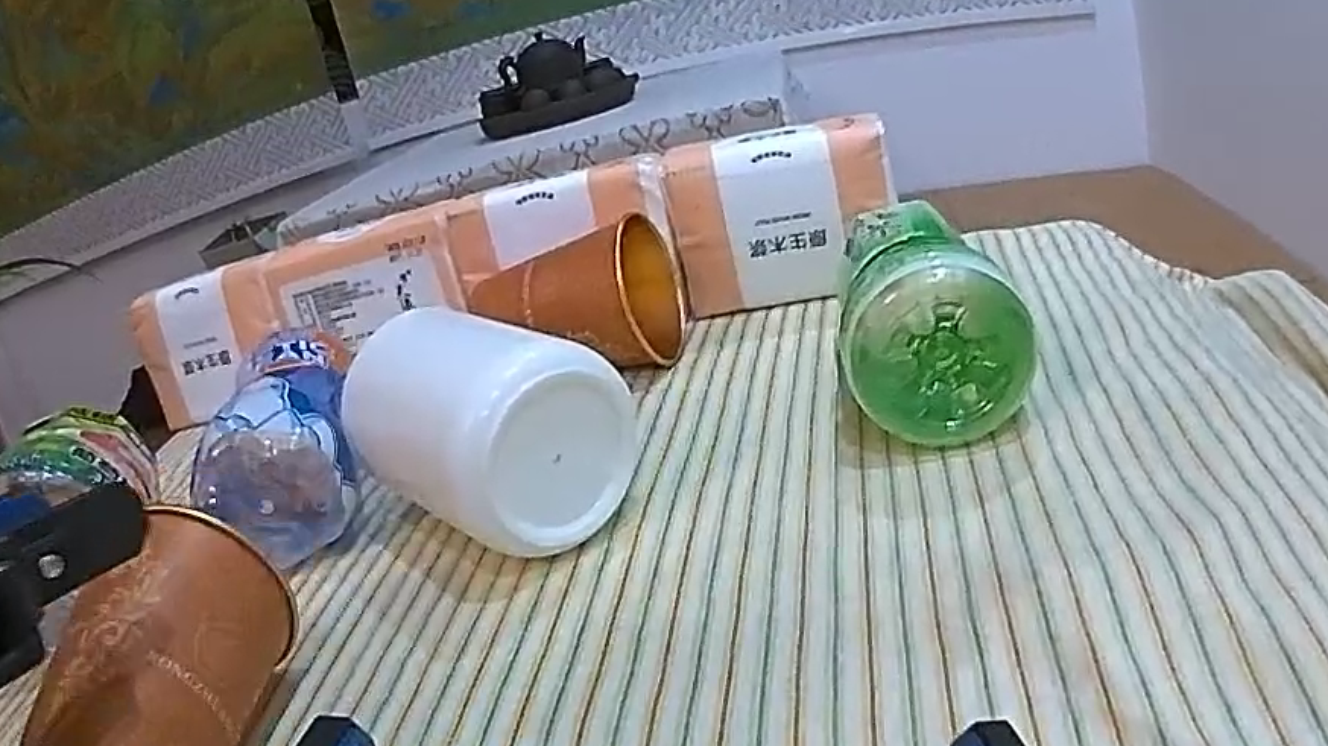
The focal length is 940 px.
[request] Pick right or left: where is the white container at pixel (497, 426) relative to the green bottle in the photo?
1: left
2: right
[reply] 1
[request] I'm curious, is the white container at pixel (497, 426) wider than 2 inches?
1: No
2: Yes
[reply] 2
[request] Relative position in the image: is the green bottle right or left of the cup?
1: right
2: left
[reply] 1
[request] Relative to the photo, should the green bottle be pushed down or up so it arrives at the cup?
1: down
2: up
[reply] 1
